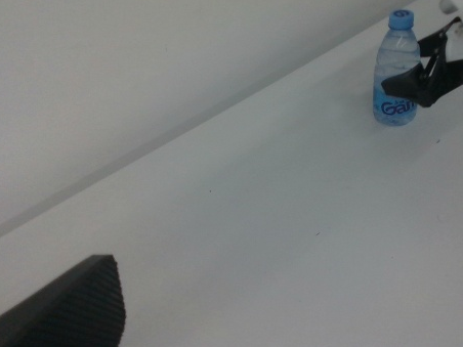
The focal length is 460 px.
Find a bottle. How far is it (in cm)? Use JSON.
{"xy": [395, 69], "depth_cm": 61.3}
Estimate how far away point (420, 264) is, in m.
0.505
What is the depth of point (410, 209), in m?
0.559
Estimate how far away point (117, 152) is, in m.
0.711
